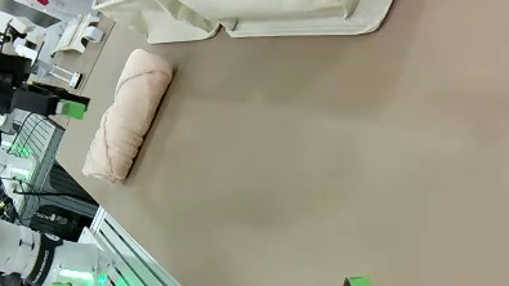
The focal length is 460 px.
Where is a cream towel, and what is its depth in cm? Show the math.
Pixel: (144, 79)
Endpoints: (102, 178), (155, 55)
Apparent size = √((155 − 102)² + (178 − 55)²) = 134 px
Physical size ≈ 20.9 cm
Distance = focal length × physical size ÷ apparent size = 460 × 20.9 ÷ 134 = 71.7 cm
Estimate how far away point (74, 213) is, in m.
2.245
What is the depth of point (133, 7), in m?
0.678
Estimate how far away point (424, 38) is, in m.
0.357
